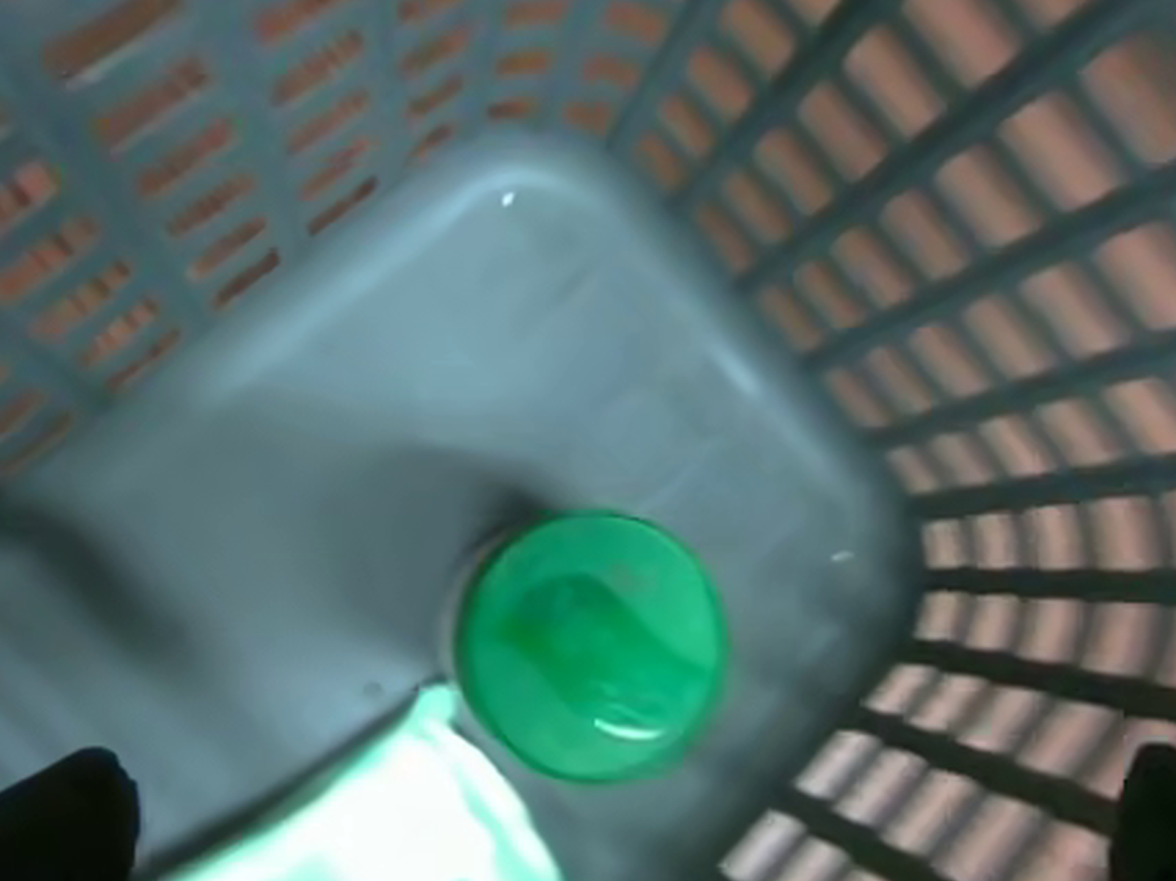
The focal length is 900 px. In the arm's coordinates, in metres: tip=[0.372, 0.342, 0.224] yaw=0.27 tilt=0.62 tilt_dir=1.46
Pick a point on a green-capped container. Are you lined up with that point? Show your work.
Green-capped container: pixel (590, 648)
Spot straight below the gripper: (482, 702)
Offset right in the image: about 0.021 m
Offset up in the image: about 0.011 m
Image right, in the arm's axes = (cos(yaw), sin(yaw)) = (cos(0.27), sin(0.27)) = (0.964, 0.267)
Image up, in the arm's axes = (-sin(yaw), cos(yaw)) = (-0.267, 0.964)
Move = offset right * image right + offset up * image up = 0.021 * (0.964, 0.267) + 0.011 * (-0.267, 0.964) = (0.017, 0.016) m
Goal = tip + move = (0.372, 0.342) + (0.017, 0.016) = (0.389, 0.358) m
Length of the move = sqrt(0.017^2 + 0.016^2) = 0.023 m
Lined up (within 0.02 m)? 0.023 >= 0.02, so no
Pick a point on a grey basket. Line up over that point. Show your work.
Grey basket: pixel (1147, 315)
Spot straight below the gripper: (482, 702)
Offset right in the image: about 0.150 m
Offset up in the image: about 0.087 m
Image right, in the arm's axes = (cos(yaw), sin(yaw)) = (cos(0.27), sin(0.27)) = (0.964, 0.267)
Image up, in the arm's axes = (-sin(yaw), cos(yaw)) = (-0.267, 0.964)
Move = offset right * image right + offset up * image up = 0.150 * (0.964, 0.267) + 0.087 * (-0.267, 0.964) = (0.121, 0.124) m
Goal = tip + move = (0.372, 0.342) + (0.121, 0.124) = (0.493, 0.466) m
Length of the move = sqrt(0.121^2 + 0.124^2) = 0.173 m
Already lined up (within 0.02 m)? 0.173 >= 0.02, so no
